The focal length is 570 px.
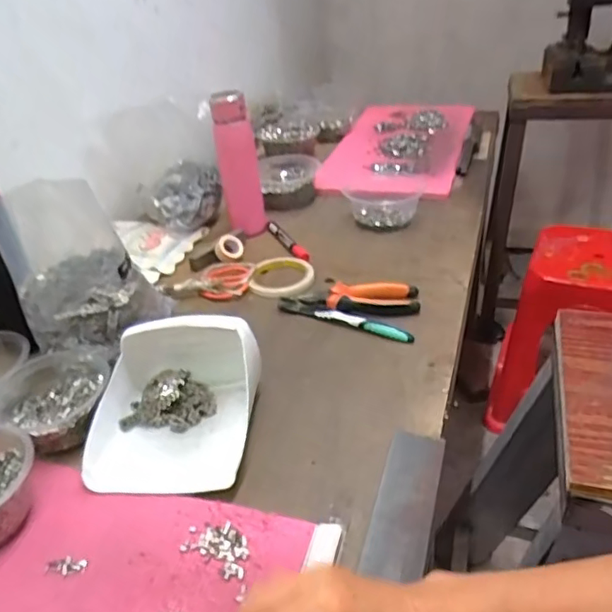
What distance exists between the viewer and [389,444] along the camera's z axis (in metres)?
0.531

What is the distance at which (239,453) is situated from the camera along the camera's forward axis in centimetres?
52.2

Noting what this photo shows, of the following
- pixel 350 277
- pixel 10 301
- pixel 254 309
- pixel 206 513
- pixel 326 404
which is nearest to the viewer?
pixel 206 513

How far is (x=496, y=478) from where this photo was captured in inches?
34.92

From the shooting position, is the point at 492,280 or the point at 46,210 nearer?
the point at 46,210

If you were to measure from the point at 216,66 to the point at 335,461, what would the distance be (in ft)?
3.569

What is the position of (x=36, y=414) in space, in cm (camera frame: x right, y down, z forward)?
(-27.9, 11.2, 58.6)

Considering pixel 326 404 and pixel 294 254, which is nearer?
pixel 326 404

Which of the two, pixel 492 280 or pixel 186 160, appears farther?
pixel 492 280

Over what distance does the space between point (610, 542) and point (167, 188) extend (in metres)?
0.770

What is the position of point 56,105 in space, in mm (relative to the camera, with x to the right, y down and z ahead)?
(-396, -319, 902)

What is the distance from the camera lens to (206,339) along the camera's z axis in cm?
62.3

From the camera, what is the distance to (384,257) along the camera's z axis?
0.819 metres

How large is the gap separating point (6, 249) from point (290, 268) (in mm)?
369

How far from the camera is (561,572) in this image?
37.0 cm

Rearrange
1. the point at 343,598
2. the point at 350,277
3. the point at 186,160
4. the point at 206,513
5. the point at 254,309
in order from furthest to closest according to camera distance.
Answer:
the point at 186,160
the point at 350,277
the point at 254,309
the point at 206,513
the point at 343,598

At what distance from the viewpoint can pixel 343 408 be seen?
0.584 meters

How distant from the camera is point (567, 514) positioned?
55.0cm

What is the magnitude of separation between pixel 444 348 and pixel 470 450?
2.936 ft

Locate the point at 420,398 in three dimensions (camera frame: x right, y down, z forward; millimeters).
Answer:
(118, 96, 585)

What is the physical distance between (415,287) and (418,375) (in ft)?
0.509

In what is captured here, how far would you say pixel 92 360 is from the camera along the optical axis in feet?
2.012

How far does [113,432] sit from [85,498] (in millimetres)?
71
